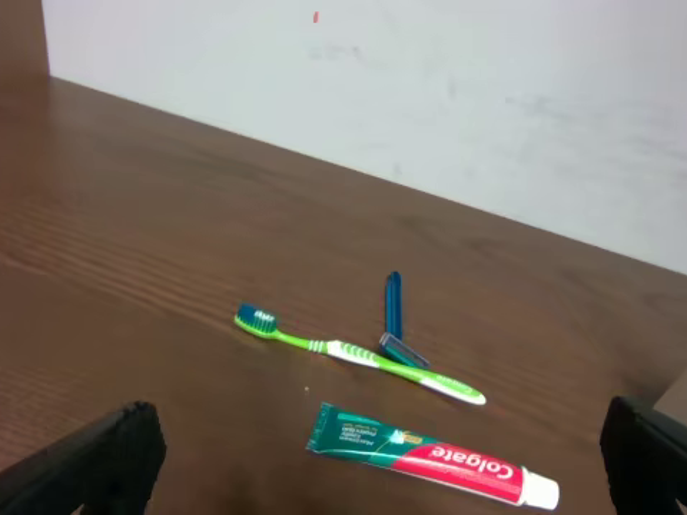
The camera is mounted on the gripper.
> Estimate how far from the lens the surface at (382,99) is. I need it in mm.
566 mm.
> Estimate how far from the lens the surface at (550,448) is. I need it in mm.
303 mm.
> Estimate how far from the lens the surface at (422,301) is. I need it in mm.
411 mm.
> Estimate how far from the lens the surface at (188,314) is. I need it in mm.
338 mm.
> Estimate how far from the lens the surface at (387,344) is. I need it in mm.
342 mm.
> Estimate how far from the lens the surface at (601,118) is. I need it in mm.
515 mm.
